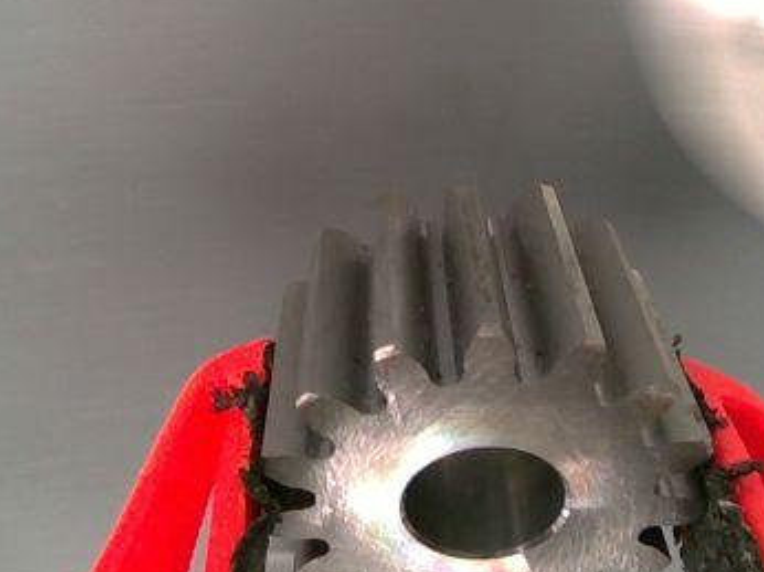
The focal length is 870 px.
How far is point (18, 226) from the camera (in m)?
0.152
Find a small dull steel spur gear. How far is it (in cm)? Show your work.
Location: (486, 431)
Edge pixels: (269, 475), (667, 342)
Size in pixels = √((667 - 269)² + (475 - 342)²) = 420 px
Physical size ≈ 3.8 cm
Distance from the camera = focal length · physical size / size in pixels = 870 · 3.8 / 420 = 7.9 cm
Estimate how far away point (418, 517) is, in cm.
8.3
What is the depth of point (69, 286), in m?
0.159
